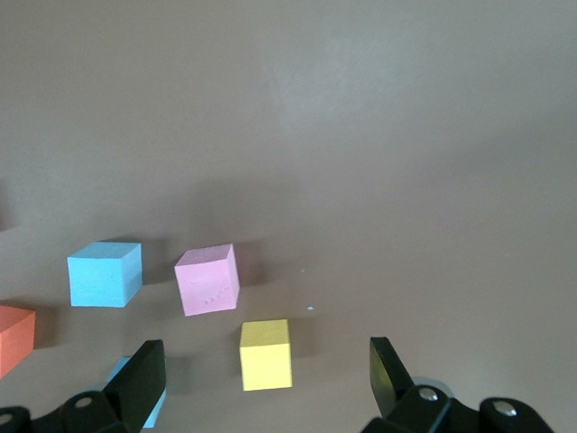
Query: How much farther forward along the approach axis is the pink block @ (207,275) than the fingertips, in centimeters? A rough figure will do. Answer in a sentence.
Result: The pink block @ (207,275) lies ahead of the gripper tips, along the gripper axis, by 23 cm.
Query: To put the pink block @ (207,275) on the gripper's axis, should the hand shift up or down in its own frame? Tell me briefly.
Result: Move down.
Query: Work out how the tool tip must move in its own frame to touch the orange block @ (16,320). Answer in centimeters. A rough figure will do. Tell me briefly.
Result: Move 32 cm left, 10 cm down and 25 cm forward.
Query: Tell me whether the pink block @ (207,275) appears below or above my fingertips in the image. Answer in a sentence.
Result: The pink block @ (207,275) appears above the fingertips in the image.
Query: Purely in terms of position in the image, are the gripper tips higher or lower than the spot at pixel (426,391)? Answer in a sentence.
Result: In the image, the gripper tips appear higher than the spot at pixel (426,391).
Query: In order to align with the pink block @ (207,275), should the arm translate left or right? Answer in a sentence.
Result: To reach the pink block @ (207,275), the hand has to go left.
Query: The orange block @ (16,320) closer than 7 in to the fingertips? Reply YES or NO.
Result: NO
